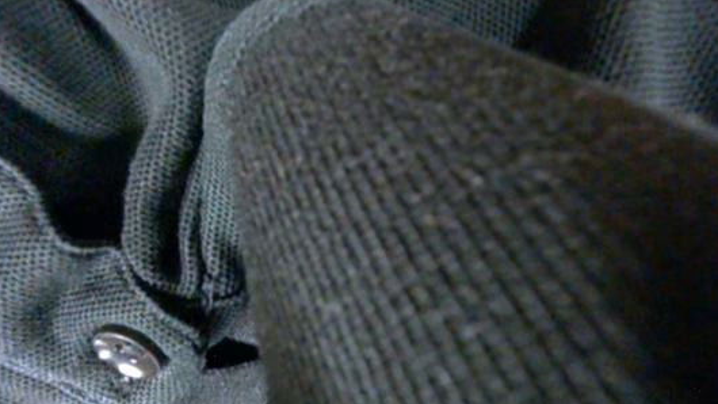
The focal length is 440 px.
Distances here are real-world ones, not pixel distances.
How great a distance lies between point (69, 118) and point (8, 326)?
0.052m

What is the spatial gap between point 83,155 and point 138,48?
3.0 cm

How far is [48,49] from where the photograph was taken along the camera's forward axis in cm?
9.1

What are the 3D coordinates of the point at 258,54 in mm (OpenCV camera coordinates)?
(-19, -28, 84)

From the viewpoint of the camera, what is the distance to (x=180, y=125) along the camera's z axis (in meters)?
0.091

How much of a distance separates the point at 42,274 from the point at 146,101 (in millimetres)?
49

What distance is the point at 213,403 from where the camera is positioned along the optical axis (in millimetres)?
122

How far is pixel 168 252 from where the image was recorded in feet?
0.333

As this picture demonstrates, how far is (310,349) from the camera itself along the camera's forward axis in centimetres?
6.0

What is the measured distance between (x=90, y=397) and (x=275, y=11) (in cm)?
10.6

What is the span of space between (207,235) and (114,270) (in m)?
0.027

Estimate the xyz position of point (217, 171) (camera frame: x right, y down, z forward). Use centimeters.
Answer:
(-3.0, -0.6, 9.2)

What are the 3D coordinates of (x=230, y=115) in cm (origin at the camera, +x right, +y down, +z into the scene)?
(-2.5, -1.7, 8.5)

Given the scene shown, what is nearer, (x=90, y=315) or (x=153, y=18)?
(x=153, y=18)

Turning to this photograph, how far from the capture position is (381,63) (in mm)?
73

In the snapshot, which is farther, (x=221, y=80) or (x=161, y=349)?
(x=161, y=349)

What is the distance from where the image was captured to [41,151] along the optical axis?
9.7 centimetres

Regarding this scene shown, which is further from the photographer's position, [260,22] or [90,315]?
[90,315]

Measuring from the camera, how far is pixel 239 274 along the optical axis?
10.2 cm

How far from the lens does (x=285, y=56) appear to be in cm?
8.1

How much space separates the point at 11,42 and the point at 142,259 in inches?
2.02
